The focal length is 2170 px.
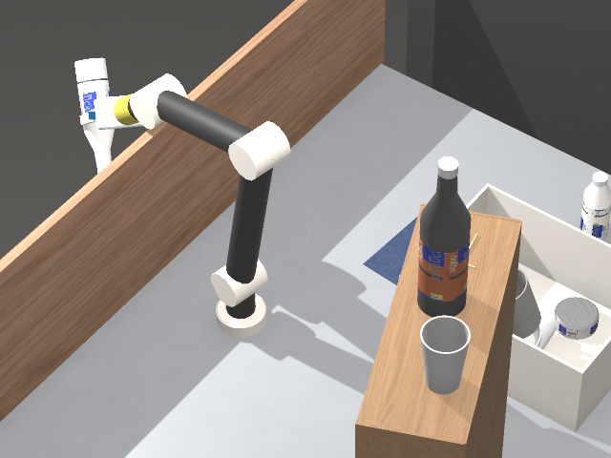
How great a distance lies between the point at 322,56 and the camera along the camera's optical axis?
4463 mm

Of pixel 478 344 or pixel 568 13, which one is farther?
pixel 568 13

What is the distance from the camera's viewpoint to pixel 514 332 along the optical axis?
3.998 m

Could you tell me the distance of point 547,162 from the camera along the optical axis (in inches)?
176.79

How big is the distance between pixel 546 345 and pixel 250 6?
2.174 meters

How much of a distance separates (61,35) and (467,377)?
295.0cm

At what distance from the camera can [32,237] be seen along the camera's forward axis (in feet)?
12.697

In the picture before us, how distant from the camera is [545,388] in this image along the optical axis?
397.8cm

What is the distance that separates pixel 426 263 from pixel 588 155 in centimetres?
146.2

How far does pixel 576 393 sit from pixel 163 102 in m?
0.919

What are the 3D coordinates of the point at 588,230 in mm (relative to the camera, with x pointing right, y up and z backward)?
(562, -3, -4311)

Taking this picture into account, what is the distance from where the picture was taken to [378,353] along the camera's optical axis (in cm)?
331.1

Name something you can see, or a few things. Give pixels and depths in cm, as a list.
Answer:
- can (576, 318): 414.5 cm

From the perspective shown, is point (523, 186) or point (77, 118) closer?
point (523, 186)

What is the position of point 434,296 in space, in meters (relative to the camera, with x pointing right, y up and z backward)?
(0.198, -0.103, -3.323)

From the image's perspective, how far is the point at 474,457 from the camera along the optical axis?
3.364m

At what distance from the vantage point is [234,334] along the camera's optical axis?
4166mm

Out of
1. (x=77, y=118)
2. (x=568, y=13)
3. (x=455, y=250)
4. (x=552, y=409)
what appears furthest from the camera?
(x=77, y=118)
